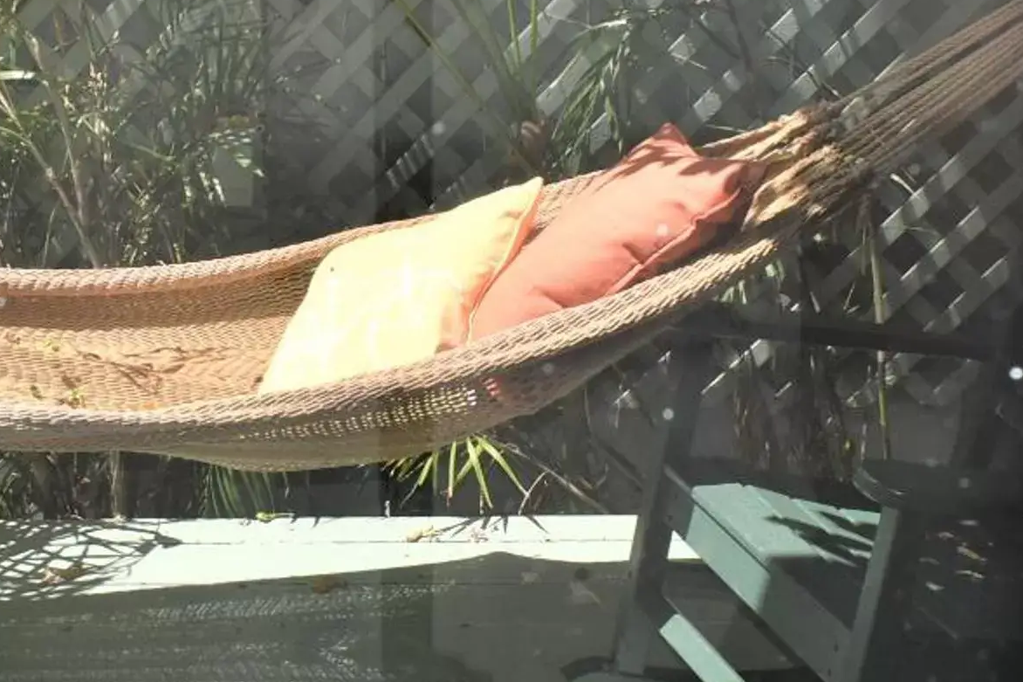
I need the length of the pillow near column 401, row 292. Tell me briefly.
I'd put the pillow near column 401, row 292 at 1.5 feet.
